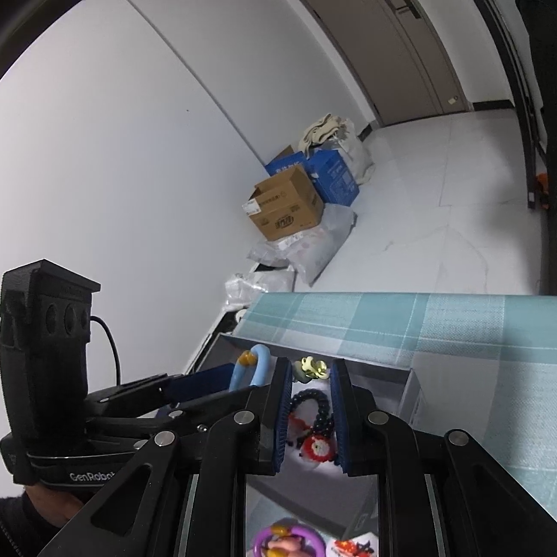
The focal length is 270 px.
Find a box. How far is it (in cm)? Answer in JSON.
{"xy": [284, 204], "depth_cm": 98.8}
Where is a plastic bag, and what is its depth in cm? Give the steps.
Position in the image: (244, 288)
Opposite edges: (226, 293), (293, 285)
Size in the image = √((293 - 226)² + (293 - 285)²) = 67 px
Real size ≈ 28.1 cm
Distance = focal length × real size / size in the image = 270 × 28.1 / 67 = 113.2 cm
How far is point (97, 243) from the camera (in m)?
0.670
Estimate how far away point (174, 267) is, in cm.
91.1
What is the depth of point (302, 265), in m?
0.977
